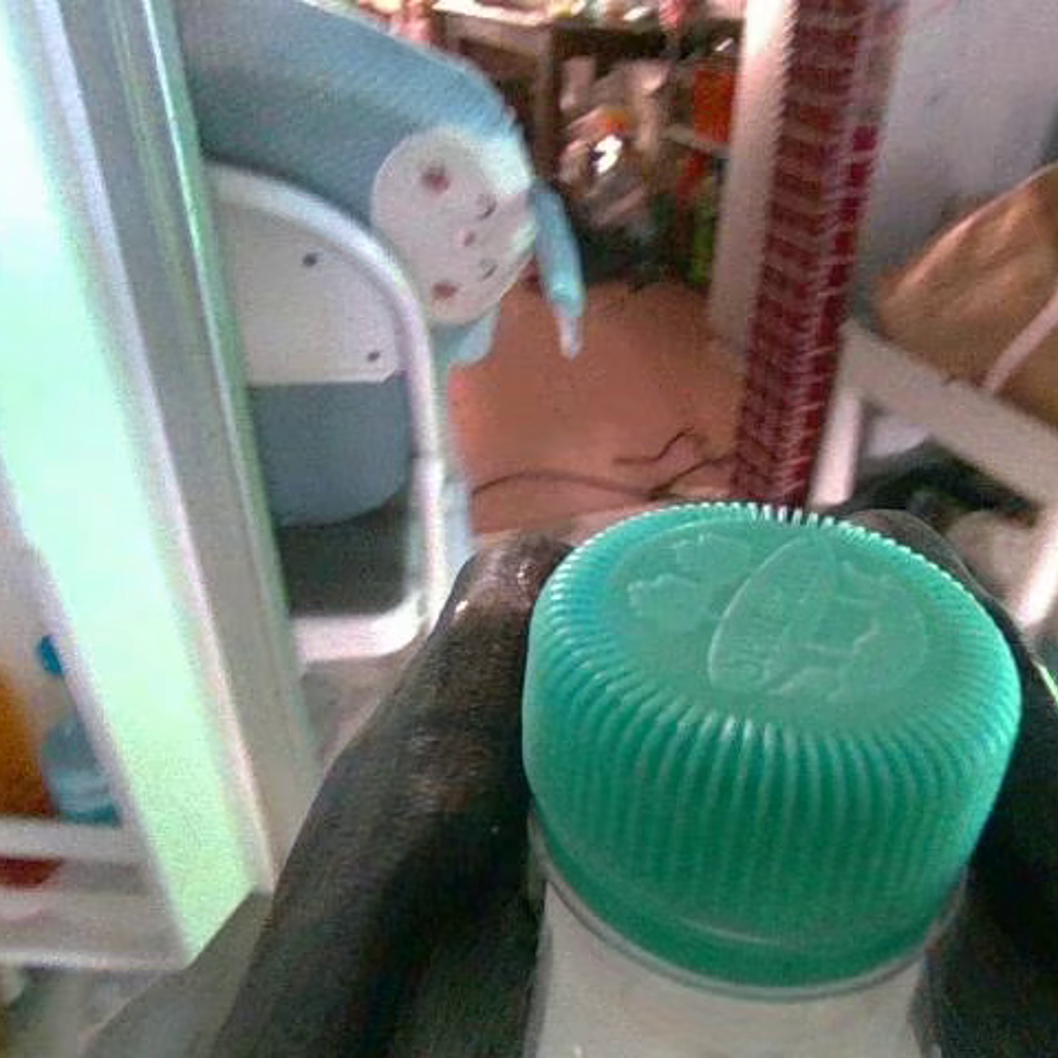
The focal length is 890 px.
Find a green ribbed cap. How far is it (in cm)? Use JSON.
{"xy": [770, 704], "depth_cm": 5.7}
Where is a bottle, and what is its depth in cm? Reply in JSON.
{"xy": [80, 787], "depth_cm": 51.1}
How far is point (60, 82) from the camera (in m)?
0.353
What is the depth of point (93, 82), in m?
0.363
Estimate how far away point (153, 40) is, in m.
0.380
